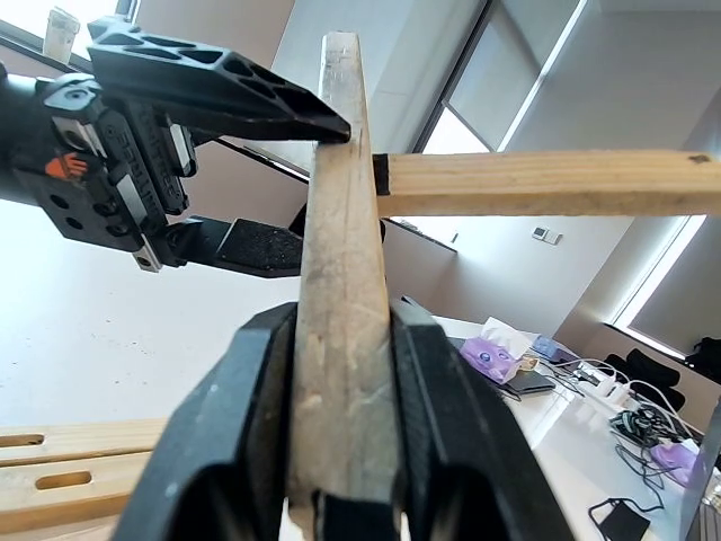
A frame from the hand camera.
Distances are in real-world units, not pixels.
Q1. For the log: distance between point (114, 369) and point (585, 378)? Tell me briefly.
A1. Point (114, 369) and point (585, 378) sit about 133.1 cm from each other.

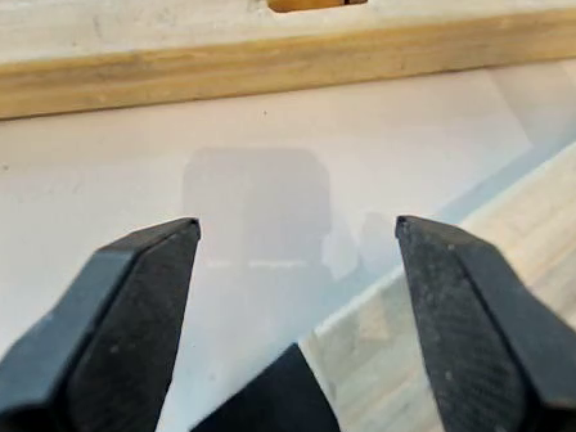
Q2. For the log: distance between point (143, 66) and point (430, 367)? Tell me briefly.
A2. Point (143, 66) and point (430, 367) sit about 11.0 cm from each other.

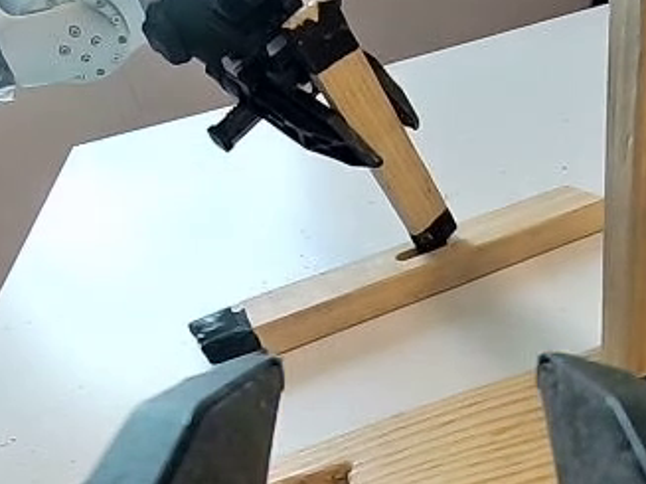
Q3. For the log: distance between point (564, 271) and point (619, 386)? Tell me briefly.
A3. Point (564, 271) and point (619, 386) sit about 24.8 cm from each other.

